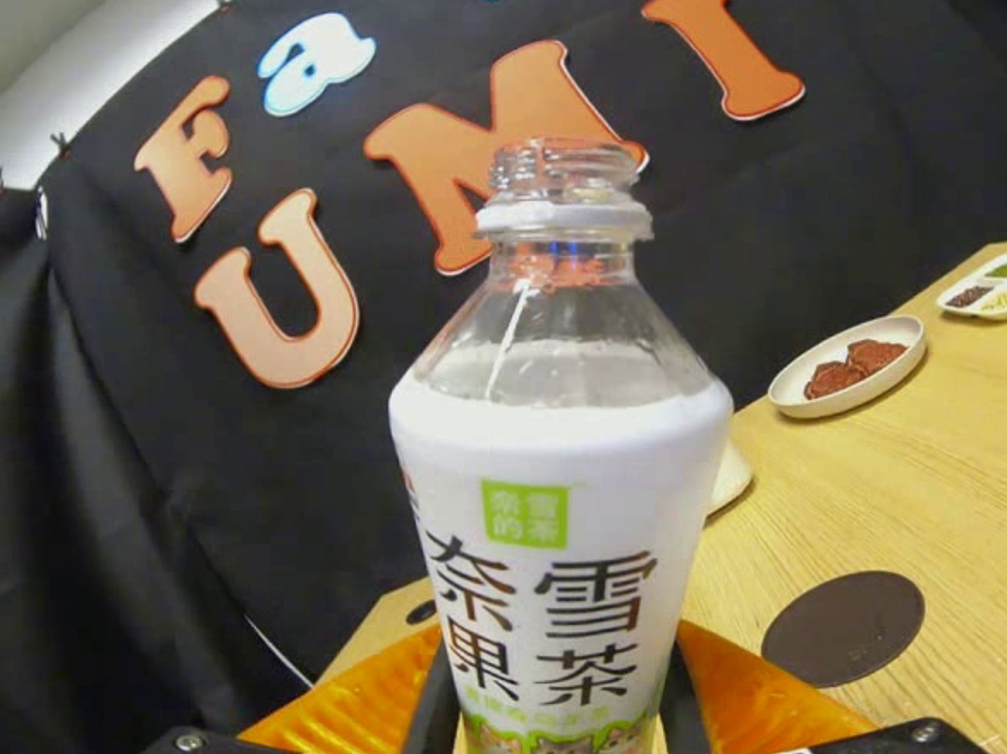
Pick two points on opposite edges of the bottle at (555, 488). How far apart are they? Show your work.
True size ≈ 5.1 cm
Endpoints: (398, 452), (701, 522)
Size in the image = √((701 − 398)² + (522 − 452)²) = 311 px
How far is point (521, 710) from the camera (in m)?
0.10
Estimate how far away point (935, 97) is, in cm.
66.4
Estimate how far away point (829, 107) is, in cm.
68.1
